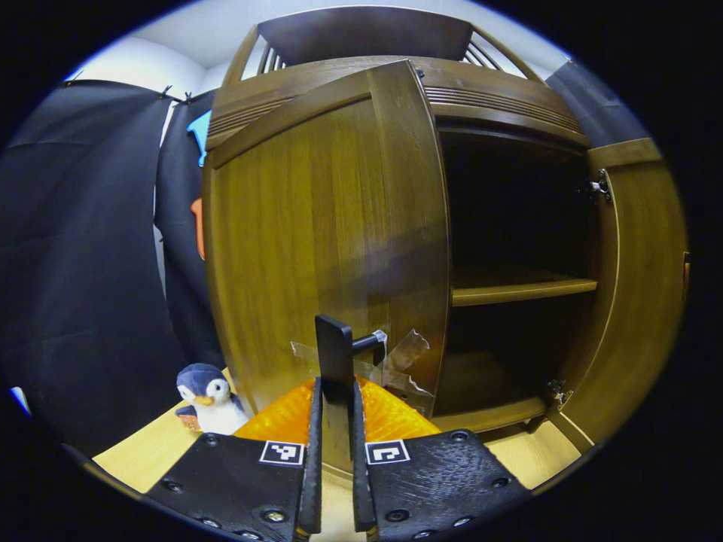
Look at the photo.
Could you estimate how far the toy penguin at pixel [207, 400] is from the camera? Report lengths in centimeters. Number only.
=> 28.1
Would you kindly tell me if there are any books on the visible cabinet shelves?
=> No, I don't see any books on the shelves.
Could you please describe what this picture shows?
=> A gripper with orange pads and black fingers is at the handle of a wooden cabinet whose right door is open, with a plush penguin and dark cloth off to the left.
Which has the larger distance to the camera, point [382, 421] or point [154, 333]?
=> point [154, 333]
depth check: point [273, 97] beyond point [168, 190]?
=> Nope
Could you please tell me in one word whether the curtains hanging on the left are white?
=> Black
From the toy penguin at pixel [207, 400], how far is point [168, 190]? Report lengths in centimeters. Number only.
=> 75.8
